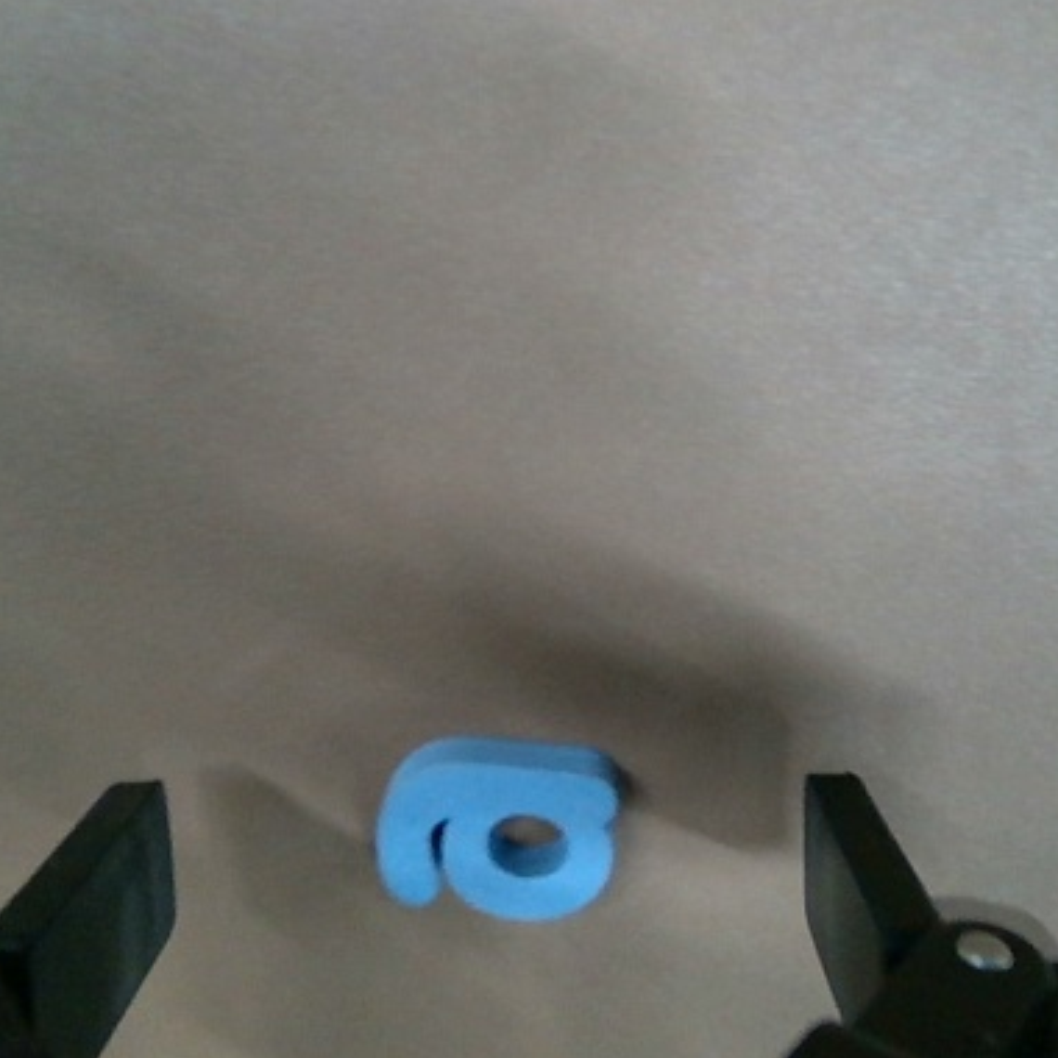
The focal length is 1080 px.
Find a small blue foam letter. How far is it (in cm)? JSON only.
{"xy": [452, 800], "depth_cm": 14.9}
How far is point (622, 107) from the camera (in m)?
0.138
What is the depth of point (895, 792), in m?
0.154
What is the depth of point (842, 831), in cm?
13.1
